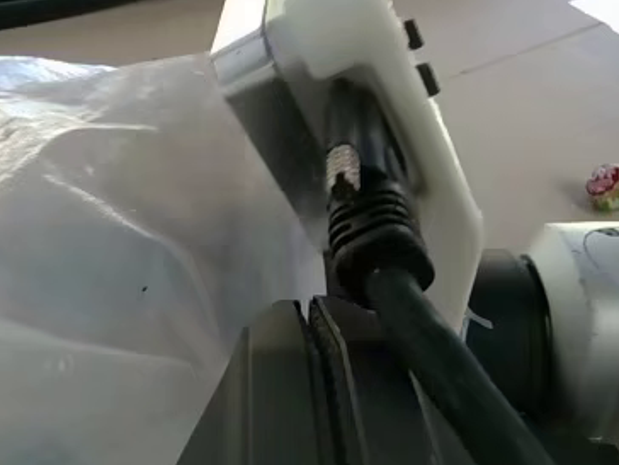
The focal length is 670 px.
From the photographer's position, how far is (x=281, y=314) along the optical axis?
0.269ft

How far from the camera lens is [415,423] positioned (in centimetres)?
6.5

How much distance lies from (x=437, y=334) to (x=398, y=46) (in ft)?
0.18

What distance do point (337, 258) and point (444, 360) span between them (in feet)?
0.06

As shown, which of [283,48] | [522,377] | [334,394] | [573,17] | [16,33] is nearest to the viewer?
[334,394]

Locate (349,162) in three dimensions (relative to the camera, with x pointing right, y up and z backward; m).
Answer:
(0.005, 0.009, -0.092)

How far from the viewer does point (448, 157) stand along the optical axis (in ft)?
0.35

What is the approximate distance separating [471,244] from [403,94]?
0.098 feet

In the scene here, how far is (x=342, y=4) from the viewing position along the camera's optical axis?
4.21 inches

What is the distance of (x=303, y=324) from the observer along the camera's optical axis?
81 millimetres

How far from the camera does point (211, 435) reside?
2.56 inches

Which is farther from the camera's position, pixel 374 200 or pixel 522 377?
pixel 522 377

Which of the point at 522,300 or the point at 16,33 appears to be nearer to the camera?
the point at 522,300

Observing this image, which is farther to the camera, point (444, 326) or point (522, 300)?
point (522, 300)

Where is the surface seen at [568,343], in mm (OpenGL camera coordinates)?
(58, -25, -156)

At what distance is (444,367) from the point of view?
0.07 meters

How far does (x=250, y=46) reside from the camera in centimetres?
10.8

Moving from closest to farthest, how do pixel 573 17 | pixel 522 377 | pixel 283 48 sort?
pixel 283 48, pixel 522 377, pixel 573 17

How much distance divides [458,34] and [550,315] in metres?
0.34

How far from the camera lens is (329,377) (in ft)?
0.23

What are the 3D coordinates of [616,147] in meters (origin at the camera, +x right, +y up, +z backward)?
(0.172, 0.047, -0.402)

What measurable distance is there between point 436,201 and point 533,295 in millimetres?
68

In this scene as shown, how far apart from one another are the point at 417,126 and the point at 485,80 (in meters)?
0.34
